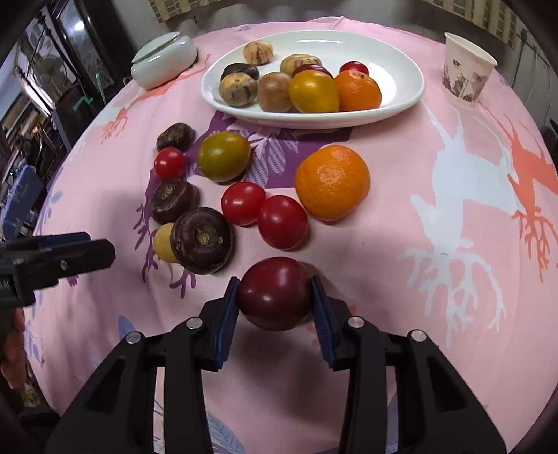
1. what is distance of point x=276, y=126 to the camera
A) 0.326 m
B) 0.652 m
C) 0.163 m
C
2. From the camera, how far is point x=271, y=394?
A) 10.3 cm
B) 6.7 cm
A
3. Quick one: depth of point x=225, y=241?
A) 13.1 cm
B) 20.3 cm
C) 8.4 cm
A
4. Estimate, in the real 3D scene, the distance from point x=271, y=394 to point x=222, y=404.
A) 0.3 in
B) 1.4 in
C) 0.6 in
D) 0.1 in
B
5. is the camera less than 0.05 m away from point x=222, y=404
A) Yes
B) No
B
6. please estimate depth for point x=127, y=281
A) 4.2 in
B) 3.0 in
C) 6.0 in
C
